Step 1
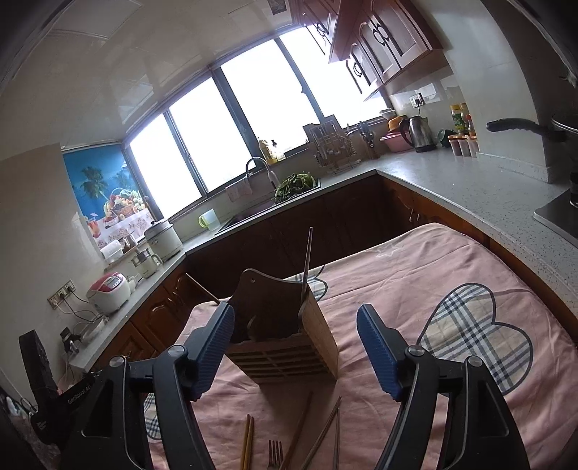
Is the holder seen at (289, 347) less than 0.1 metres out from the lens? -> No
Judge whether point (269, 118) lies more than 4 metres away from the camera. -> No
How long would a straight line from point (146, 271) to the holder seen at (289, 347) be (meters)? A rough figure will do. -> 1.5
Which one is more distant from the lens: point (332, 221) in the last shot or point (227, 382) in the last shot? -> point (332, 221) in the last shot
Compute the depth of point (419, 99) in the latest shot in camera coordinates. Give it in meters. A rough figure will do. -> 1.1
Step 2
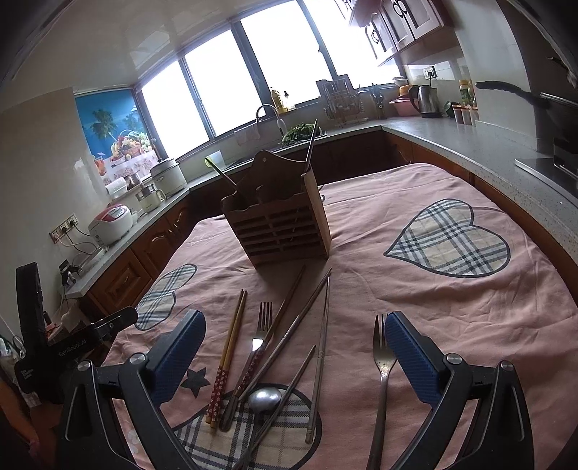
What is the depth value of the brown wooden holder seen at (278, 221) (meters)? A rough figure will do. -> 0.3
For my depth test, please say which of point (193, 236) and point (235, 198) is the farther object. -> point (193, 236)
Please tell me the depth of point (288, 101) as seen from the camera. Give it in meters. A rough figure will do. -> 1.6
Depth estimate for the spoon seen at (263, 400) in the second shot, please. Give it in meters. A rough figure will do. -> 0.2
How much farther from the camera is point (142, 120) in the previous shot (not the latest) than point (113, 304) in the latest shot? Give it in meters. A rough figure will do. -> 0.9
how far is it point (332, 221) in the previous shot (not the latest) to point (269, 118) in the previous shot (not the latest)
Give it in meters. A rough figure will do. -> 1.2
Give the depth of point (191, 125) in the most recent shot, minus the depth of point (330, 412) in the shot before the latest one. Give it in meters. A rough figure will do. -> 1.7
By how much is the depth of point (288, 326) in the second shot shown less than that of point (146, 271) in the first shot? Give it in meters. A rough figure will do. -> 1.1
